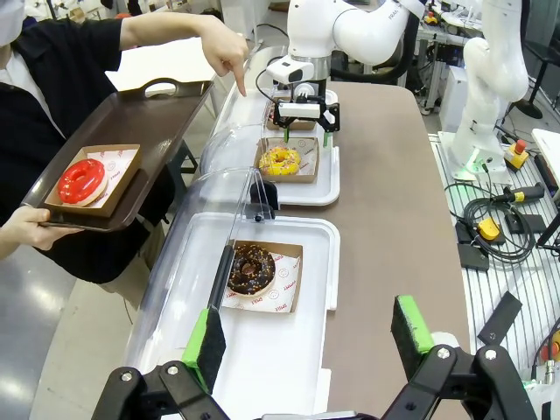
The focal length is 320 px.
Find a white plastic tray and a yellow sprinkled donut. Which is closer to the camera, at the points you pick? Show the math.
White plastic tray: pixel (271, 372), depth ~ 44.3 cm
Yellow sprinkled donut: pixel (281, 161), depth ~ 70.7 cm
Comparison: 44.3 < 70.7
Answer: white plastic tray
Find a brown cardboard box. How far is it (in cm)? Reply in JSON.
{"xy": [53, 203], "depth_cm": 38.9}
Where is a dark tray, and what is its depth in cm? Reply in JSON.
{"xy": [154, 122], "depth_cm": 52.1}
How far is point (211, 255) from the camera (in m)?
0.573
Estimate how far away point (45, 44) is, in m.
0.424
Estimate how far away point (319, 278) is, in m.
0.536
